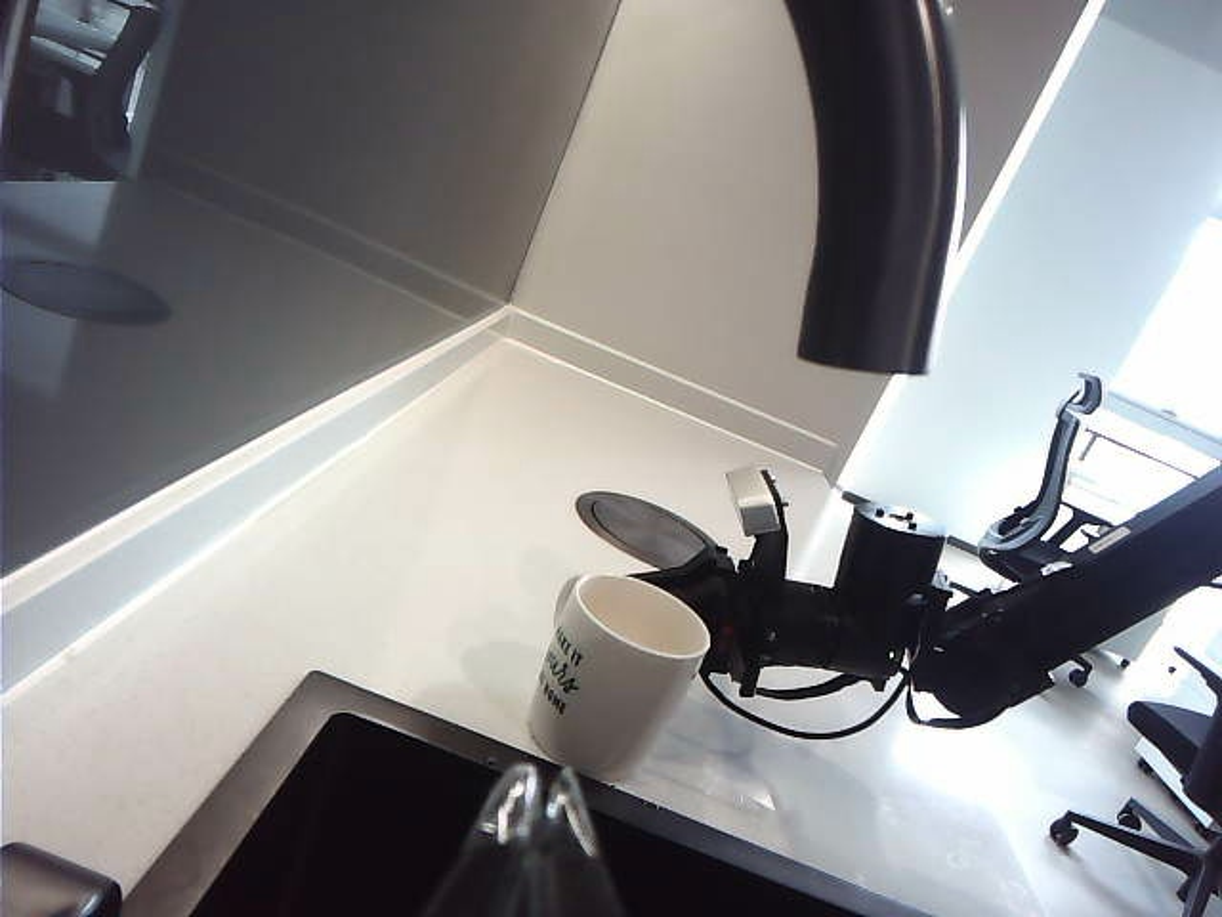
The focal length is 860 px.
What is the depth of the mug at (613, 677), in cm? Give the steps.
Physical span ~ 8.1 cm
Opposite edges: (546, 649), (678, 704)
Span in pixels = sqrt((678 - 546)**2 + (704 - 649)**2) = 143 px
Depth = focal length * physical span / span in pixels = 860 * 8.1 / 143 = 48.7 cm
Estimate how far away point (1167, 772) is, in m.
2.612
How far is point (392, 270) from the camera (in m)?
0.751
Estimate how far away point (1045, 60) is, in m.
1.158
